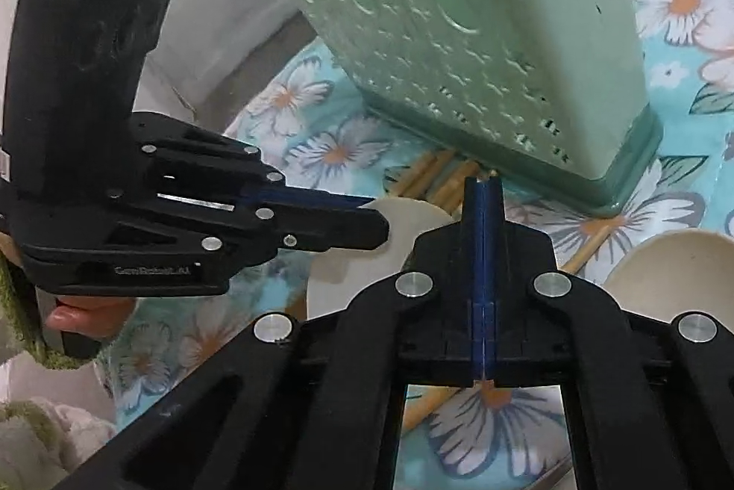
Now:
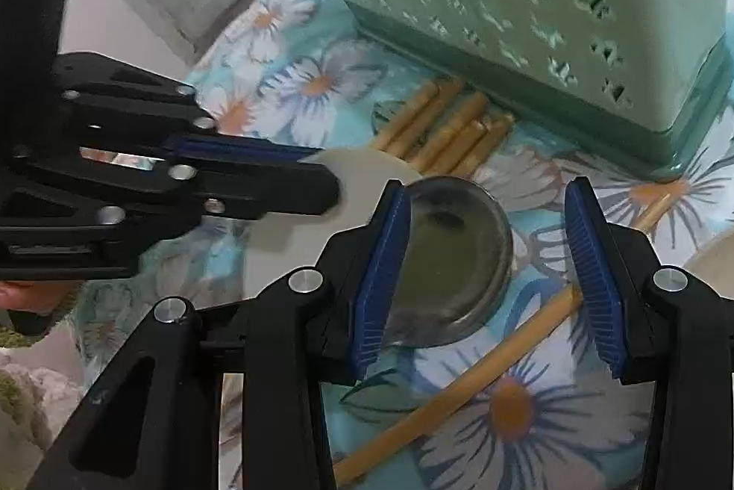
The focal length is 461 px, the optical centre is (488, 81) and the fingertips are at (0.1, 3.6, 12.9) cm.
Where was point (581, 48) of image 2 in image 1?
[534, 125]
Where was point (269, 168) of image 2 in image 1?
[335, 212]
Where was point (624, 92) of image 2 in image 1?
[568, 154]
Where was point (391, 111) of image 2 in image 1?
[398, 174]
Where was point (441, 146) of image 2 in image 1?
[442, 199]
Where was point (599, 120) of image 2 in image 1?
[554, 175]
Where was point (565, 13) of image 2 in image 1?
[520, 102]
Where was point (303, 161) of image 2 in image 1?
[361, 207]
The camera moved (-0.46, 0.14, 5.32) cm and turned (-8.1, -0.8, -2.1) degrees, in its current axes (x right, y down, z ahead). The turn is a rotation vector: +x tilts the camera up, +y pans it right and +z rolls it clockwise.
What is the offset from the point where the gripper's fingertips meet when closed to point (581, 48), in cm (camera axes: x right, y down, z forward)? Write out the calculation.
In image 1: (534, 125)
Lens distortion: small
Without the rotation = (534, 125) rotated by (8.1, 0.8, 2.1) degrees = (540, 61)
Parallax in x = 540 - 581 = -41 px
Pixels from centre = 540 - 488 = 52 px
Depth = (focal length * move right - pixels from centre * move ahead) / parallax = (461 * (-0.46) - 52 * 5.32) / (-41) = (-212.06 - 276.64) / (-41) = -488.7 / (-41) = 11.9 cm
Right of the camera = (x - centre x) * depth / focal length = (581 - 488) * 11.9 / 461 = 2.4 cm
Down from the camera = (y - centre y) * depth / focal length = (48 - 81) * 11.9 / 461 = -0.9 cm
From the fingertips = (right, down, depth) - fingertips = (2.4, -0.9, 11.9) - (0.1, 3.6, 12.9) = (2.3, -4.5, -1.0) cm
Between the fingers? no
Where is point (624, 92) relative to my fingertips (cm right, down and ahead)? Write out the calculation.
In image 1: (568, 154)
Lens distortion: small
Without the rotation = (568, 154) rotated by (8.1, 0.8, 2.1) degrees = (572, 91)
Parallax in x = 572 - 624 = -52 px
Pixels from centre = 572 - 488 = 84 px
Depth = (focal length * move right - pixels from centre * move ahead) / parallax = (461 * (-0.46) - 84 * 5.32) / (-52) = (-212.06 - 446.88) / (-52) = -658.94 / (-52) = 12.7 cm
Right of the camera ≈ 3.9 cm
Down from the camera ≈ 0.3 cm
From the fingertips = (right, down, depth) - fingertips = (3.9, 0.3, 12.7) - (0.1, 3.6, 12.9) = (3.8, -3.3, -0.2) cm
Between the fingers? no
